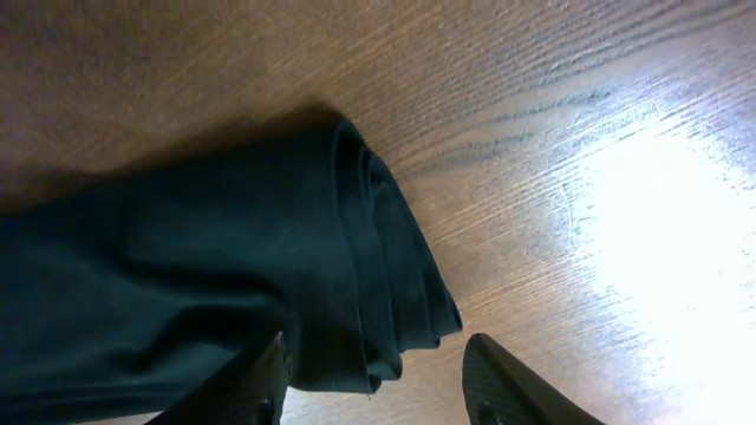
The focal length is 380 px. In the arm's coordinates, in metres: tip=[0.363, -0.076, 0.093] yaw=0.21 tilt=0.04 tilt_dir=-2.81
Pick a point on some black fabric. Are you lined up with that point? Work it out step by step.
Black fabric: at (251, 242)
Where the gripper would land: (382, 209)
Error right in the picture ≈ -0.060 m
Error up in the picture ≈ -0.016 m
Picture right, in the arm's axes = (cos(yaw), sin(yaw)) = (cos(0.21), sin(0.21)) = (0.978, 0.208)
Picture up, in the arm's axes = (-sin(yaw), cos(yaw)) = (-0.208, 0.978)
Move = error right * picture right + error up * picture up = -0.060 * (0.978, 0.208) + (-0.016) * (-0.208, 0.978) = (-0.055, -0.028) m
Goal = tip + move = (0.363, -0.076) + (-0.055, -0.028) = (0.308, -0.104) m
Length of the move = sqrt((-0.055)^2 + (-0.028)^2) = 0.062 m
Lined up (within 0.02 m)? 0.062 >= 0.02, so no
